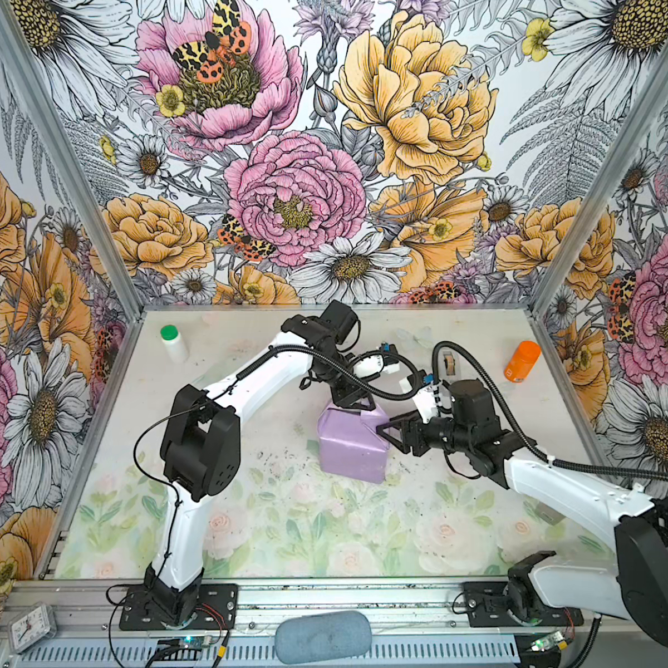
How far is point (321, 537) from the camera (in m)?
0.835
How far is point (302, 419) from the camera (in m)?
1.018
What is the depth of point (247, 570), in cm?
79.1
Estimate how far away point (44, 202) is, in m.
0.880
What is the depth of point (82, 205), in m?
0.990
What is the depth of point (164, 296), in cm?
126.3
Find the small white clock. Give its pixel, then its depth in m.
(37, 625), 0.714 m
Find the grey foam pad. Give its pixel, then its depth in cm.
(338, 634), 69.7 cm
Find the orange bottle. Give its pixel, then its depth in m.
(524, 358), 1.020 m
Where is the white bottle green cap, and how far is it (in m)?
(172, 340), 1.057 m
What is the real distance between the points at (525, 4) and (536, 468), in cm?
79.7
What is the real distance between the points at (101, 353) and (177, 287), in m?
0.282
